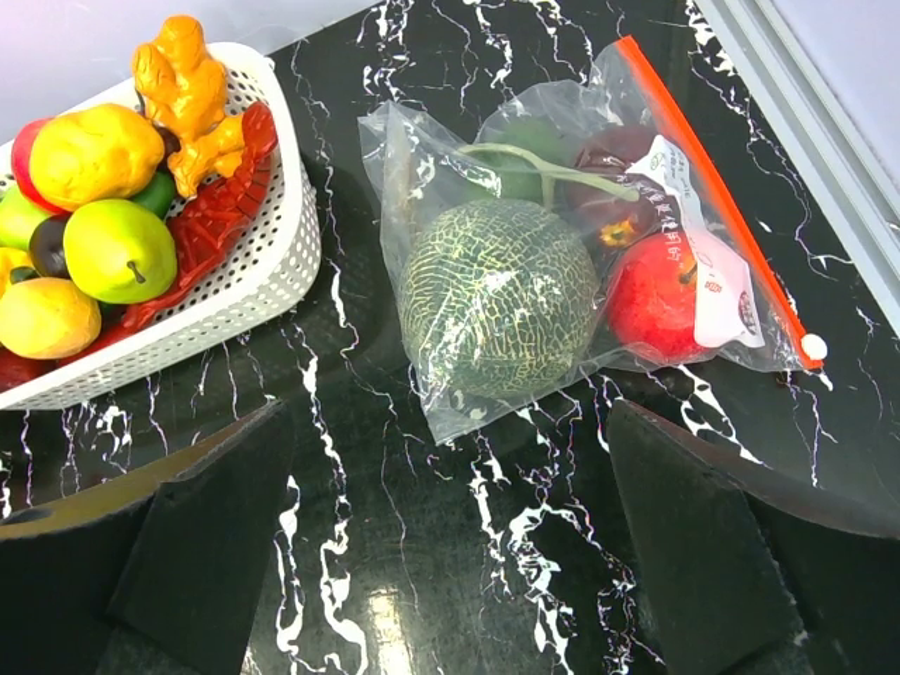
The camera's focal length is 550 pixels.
**With pixel columns counted from the left edge, is the red fruit at <651, 303>'s column minus the centre column positive or negative?**
positive

**To keep a napkin apart from the red fruit at <651, 303>, which side of the photo, left or right, should it be placed on?**
left

